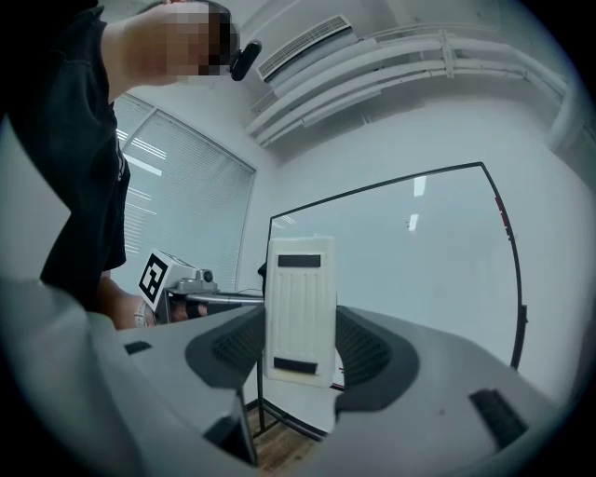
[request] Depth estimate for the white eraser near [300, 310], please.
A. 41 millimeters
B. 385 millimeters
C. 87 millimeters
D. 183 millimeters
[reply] C.
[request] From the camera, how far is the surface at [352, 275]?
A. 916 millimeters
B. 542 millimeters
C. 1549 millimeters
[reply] B.
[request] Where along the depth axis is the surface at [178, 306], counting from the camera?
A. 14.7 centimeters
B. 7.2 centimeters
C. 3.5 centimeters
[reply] A.
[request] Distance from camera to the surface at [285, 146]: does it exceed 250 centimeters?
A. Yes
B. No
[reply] B.
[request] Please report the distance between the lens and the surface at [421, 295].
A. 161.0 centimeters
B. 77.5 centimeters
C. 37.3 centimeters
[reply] C.
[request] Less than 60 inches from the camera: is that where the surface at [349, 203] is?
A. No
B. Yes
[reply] B.
